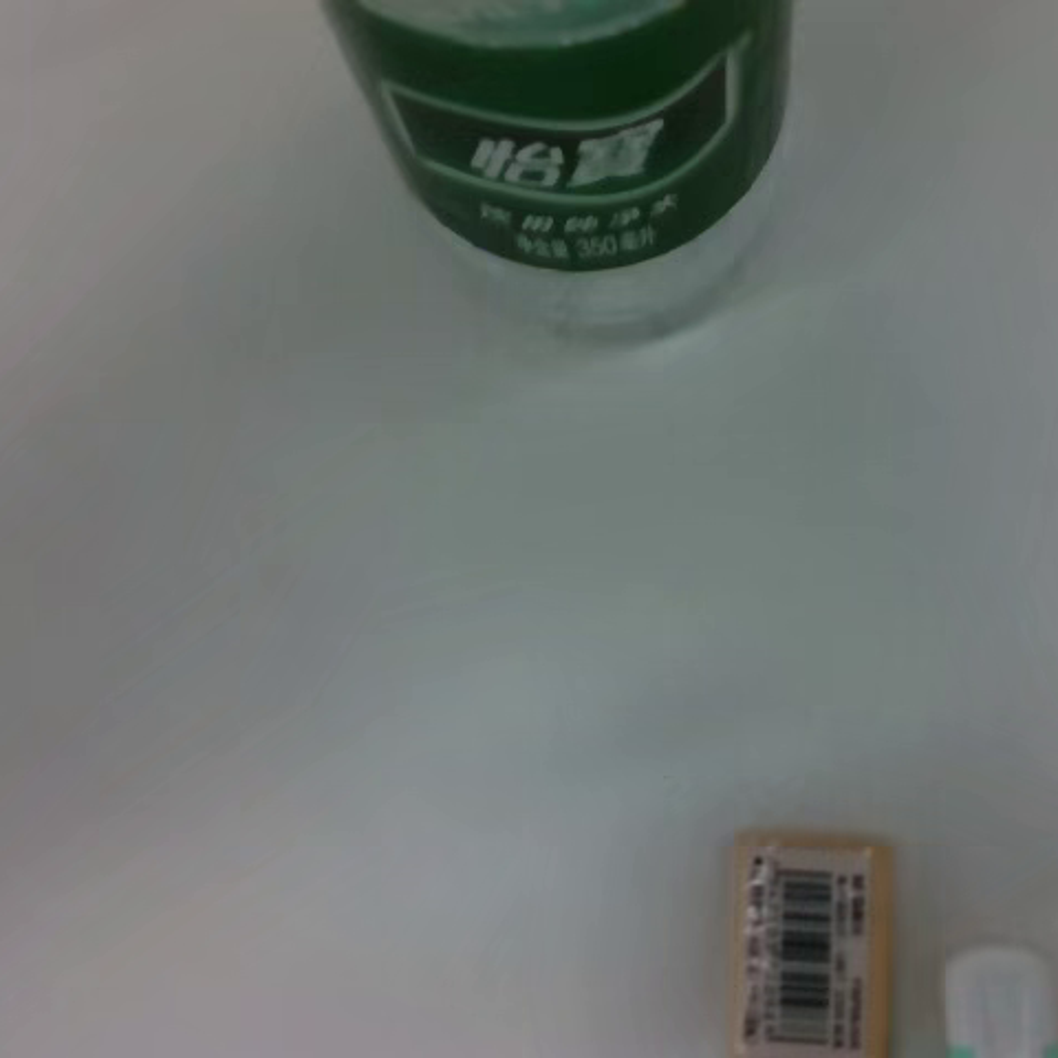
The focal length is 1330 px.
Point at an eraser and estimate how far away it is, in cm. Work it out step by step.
Location: (814, 935)
Opposite edges: (732, 943), (891, 943)
Size in the image = 891 - 732 = 159 px
True size ≈ 2.1 cm
Distance from the camera = focal length · true size / size in the image = 1330 · 2.1 / 159 = 17.6 cm
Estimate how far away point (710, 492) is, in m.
0.211
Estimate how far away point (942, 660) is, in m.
0.203
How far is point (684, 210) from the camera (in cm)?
17.8
